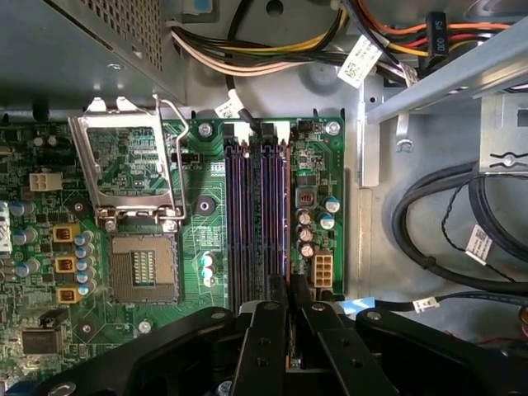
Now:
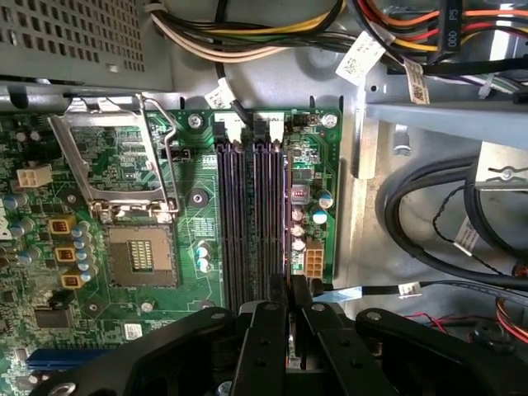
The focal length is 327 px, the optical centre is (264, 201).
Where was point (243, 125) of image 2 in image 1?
[251, 132]
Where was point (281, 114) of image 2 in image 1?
[287, 122]
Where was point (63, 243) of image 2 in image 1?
[64, 254]
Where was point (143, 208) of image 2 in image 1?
[150, 213]
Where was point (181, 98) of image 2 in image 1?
[193, 111]
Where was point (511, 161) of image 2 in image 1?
[511, 147]
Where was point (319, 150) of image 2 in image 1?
[324, 157]
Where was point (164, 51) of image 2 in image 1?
[180, 68]
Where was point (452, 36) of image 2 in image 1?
[440, 42]
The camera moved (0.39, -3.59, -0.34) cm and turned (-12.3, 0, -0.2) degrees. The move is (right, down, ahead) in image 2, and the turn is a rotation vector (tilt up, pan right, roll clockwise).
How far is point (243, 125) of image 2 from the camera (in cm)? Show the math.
Same point in image 1: (251, 132)
Lens distortion: small
With the camera's turn undone = (251, 132) rotated by (12.3, 0, 0.2) degrees = (250, 54)
Parallax in y = 54 − 125 = -71 px
Pixels from centre = 54 − 201 = -147 px
Depth = (focal length × move down − pixels from centre × move ahead) / parallax = (327 × (-3.59) − (-147) × (-0.34)) / (-71) = (-1173.93 − 49.98) / (-71) = -1223.91 / (-71) = 17.2 cm
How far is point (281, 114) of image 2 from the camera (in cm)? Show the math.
Same point in image 1: (287, 122)
Lens distortion: small
With the camera's turn undone = (287, 122) rotated by (12.3, 0, 0.2) degrees = (289, 42)
Parallax in y = 42 − 114 = -72 px
Pixels from centre = 42 − 201 = -159 px
Depth = (focal length × move down − pixels from centre × move ahead) / parallax = (327 × (-3.59) − (-159) × (-0.34)) / (-72) = (-1173.93 − 54.06) / (-72) = -1227.99 / (-72) = 17.1 cm
